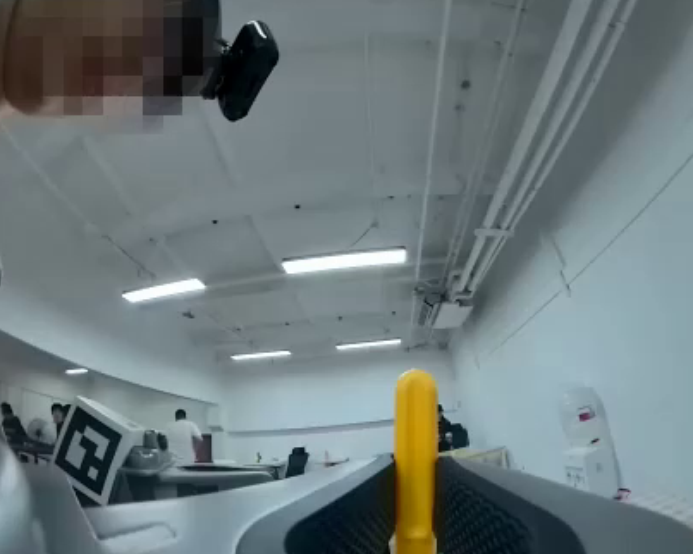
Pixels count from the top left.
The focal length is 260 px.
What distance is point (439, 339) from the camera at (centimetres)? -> It's 515.0 cm away.
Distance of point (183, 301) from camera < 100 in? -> no
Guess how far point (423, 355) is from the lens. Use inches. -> Depth: 203.7 in.
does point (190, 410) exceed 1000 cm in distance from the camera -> no
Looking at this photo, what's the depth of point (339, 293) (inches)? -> I'd estimate 162.0 in.
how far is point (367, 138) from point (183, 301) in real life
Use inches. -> Looks like 149.5 in.
